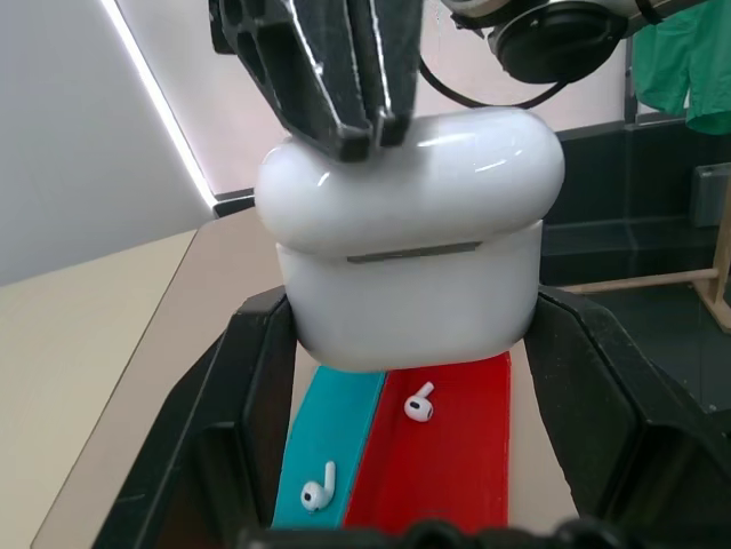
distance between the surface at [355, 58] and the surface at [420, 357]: 2.1 inches.
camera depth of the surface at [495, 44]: 9.6 inches.
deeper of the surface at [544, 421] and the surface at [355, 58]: The surface at [544, 421].
